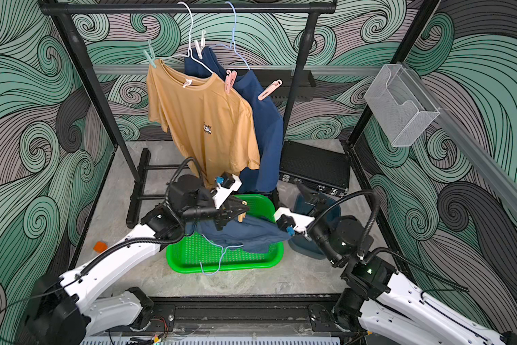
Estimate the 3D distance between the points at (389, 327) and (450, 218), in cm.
40.5
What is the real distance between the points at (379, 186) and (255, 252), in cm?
63.5
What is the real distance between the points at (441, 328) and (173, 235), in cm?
53.5
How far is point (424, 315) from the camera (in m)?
0.461
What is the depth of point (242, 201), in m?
0.681
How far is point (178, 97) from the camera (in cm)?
78.0
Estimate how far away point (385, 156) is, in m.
1.034
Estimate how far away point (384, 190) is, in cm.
103.8
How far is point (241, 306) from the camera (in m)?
0.780
